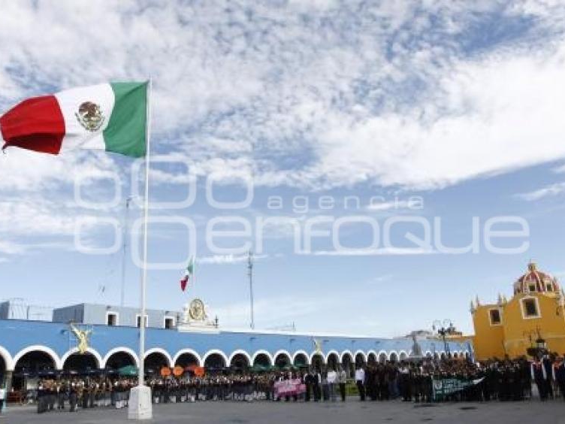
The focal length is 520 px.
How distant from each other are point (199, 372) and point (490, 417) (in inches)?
1063

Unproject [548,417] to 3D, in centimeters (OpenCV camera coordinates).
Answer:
(633, 489, 1231)

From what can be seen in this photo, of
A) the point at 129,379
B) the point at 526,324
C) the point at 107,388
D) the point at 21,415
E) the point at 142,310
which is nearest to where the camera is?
the point at 142,310

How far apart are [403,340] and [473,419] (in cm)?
5980

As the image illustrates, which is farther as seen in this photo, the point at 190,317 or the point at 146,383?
the point at 190,317

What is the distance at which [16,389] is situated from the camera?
1244 inches

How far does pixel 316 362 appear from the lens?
173 feet

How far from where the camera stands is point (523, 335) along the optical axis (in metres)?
55.7

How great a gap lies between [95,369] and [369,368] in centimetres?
1932

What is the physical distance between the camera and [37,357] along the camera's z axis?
32.6 meters

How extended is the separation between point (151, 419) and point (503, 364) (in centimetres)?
1230

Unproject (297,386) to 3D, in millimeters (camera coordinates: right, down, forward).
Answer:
(755, 8518, 25448)

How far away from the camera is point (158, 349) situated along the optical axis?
36877 mm

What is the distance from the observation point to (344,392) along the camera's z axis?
2287 centimetres

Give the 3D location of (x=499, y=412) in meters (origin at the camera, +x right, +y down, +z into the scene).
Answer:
(5.93, 5.47, 14.17)

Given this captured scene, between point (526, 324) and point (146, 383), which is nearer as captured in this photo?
point (146, 383)

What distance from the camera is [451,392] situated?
19.2m

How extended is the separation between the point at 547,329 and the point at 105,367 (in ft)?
146

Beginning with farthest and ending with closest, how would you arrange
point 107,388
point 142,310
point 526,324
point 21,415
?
point 526,324
point 107,388
point 21,415
point 142,310

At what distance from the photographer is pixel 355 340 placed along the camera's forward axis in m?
57.8

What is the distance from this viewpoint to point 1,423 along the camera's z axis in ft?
52.8

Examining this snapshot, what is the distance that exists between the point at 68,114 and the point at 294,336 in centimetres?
3914

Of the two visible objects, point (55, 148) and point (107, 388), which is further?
point (107, 388)
